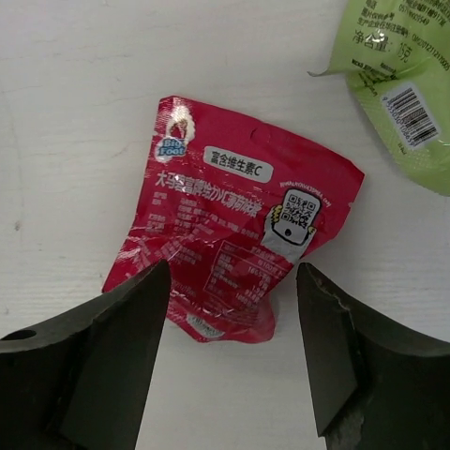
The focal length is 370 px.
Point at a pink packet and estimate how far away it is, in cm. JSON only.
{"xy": [230, 220], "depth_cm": 14.3}
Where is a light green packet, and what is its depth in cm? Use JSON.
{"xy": [436, 84], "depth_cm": 12.3}
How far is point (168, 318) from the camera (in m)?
0.164
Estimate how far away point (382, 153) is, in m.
0.143
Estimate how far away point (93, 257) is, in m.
0.180
